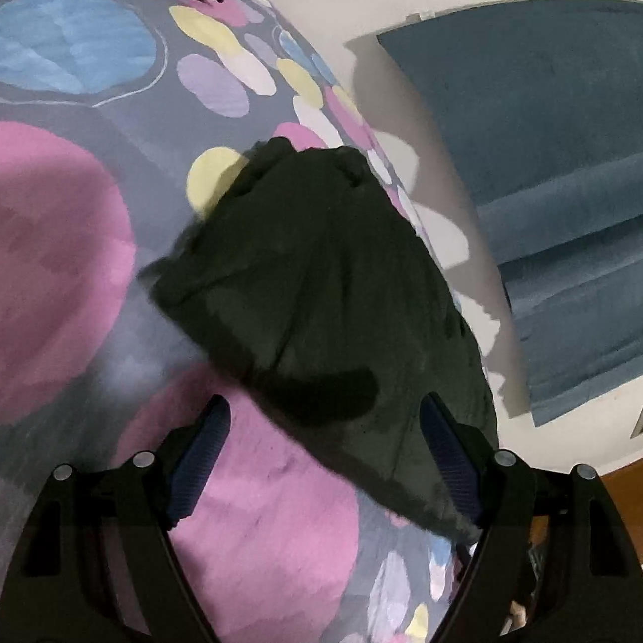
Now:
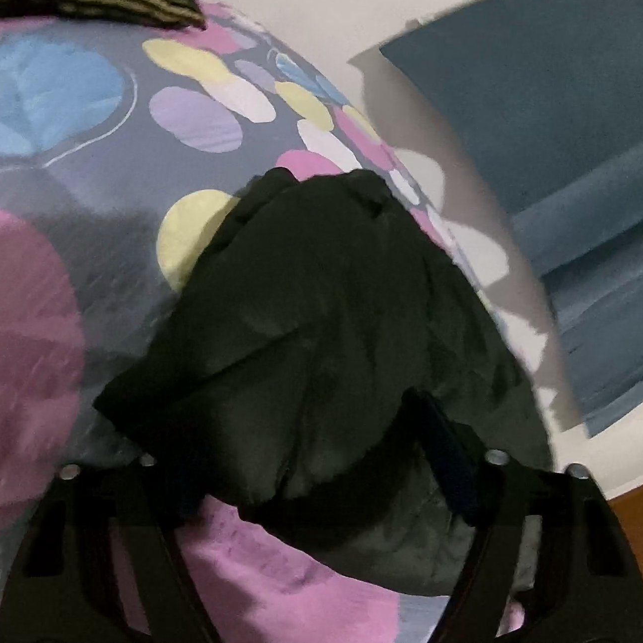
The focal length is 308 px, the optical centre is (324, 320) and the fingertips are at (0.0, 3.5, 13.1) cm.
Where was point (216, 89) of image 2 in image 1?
[229, 59]
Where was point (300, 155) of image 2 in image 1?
[294, 128]
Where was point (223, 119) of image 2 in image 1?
[234, 89]
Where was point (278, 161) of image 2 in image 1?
[277, 131]
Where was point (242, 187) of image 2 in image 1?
[248, 149]
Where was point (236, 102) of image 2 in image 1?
[244, 74]
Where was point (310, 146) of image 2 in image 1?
[302, 121]
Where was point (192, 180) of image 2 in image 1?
[211, 137]
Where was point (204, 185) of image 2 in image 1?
[220, 143]
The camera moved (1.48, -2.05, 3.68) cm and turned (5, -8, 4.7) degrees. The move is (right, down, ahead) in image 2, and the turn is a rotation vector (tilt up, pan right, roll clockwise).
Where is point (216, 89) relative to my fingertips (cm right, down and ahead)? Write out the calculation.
In image 1: (229, 59)
Lens distortion: too large to triangulate
Depth by eye ≈ 19.9 cm
Right of the camera ≈ -9.4 cm
Down from the camera ≈ -20.1 cm
From the fingertips = (right, down, depth) − fingertips = (-9.4, -20.1, 19.9) − (0.0, 3.5, 13.1) = (-9.4, -23.6, 6.8) cm
If I closed now, would that point be between the fingertips? no
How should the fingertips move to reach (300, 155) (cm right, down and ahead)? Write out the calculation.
In image 1: (294, 128)
Lens distortion: too large to triangulate
Depth by eye ≈ 25.3 cm
Right of the camera ≈ -2.2 cm
Down from the camera ≈ -15.1 cm
From the fingertips = (right, down, depth) − fingertips = (-2.2, -15.1, 25.3) − (0.0, 3.5, 13.1) = (-2.2, -18.6, 12.2) cm
If I closed now, would that point be between the fingertips? no
